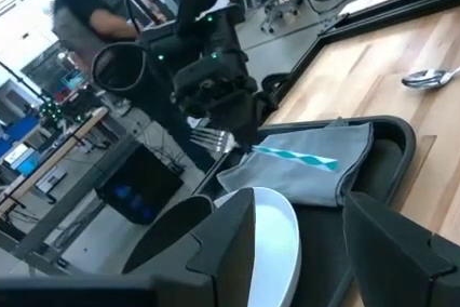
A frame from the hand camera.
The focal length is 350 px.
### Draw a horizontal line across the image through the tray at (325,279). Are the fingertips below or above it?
above

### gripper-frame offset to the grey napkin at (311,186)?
right: 4.2 cm, then down: 13.8 cm, then forward: 28.2 cm

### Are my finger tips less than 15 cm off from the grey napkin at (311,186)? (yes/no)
no

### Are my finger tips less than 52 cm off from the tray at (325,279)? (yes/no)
yes

